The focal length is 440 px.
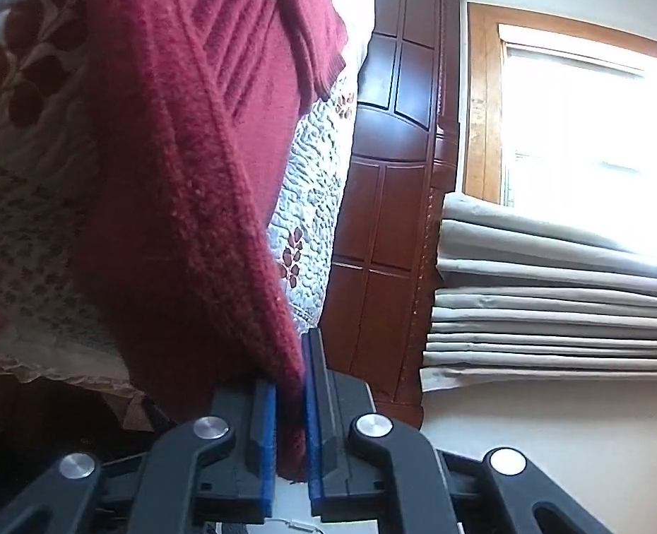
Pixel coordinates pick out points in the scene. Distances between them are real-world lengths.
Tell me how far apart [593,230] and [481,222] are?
0.39m

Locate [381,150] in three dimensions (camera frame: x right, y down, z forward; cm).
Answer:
(17.6, -37.9, 138.0)

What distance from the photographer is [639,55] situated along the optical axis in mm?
1423

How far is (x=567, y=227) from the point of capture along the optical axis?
3.967 ft

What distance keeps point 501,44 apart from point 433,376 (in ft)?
4.45

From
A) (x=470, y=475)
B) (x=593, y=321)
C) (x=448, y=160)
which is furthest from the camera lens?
(x=448, y=160)

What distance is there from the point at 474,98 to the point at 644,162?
0.83 metres

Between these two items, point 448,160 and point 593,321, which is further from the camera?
point 448,160

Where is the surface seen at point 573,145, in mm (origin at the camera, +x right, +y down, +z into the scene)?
(1022, -470, 1540)

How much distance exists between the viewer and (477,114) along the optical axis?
1494mm

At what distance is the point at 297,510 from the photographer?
1.33 meters

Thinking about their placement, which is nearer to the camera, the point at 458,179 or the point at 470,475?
the point at 470,475

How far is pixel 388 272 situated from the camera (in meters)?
1.32

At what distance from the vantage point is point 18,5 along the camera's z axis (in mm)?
132

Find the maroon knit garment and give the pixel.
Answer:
(176, 90)

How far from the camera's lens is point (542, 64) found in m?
1.63

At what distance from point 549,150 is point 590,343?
2.634 ft

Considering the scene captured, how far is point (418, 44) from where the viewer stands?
1.48 meters
